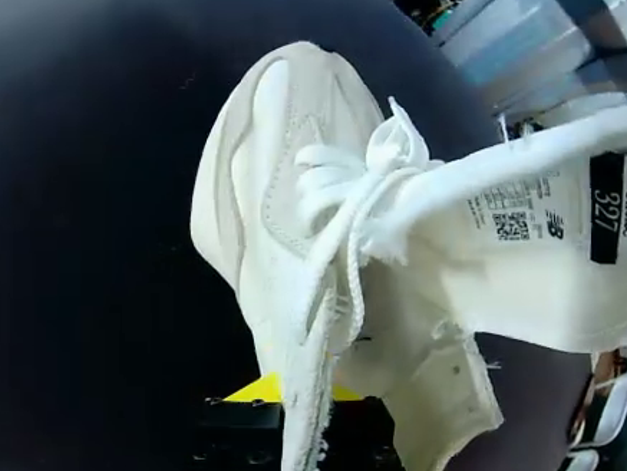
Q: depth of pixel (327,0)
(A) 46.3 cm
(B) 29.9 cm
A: B
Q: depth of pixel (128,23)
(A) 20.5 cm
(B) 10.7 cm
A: A
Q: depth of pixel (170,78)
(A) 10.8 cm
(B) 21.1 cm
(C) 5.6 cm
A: B
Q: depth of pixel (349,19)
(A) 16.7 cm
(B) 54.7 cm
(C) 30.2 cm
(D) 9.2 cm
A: C
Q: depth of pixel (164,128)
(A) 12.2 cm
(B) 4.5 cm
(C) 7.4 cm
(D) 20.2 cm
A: D
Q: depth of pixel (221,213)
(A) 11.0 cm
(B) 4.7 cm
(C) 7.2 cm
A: A
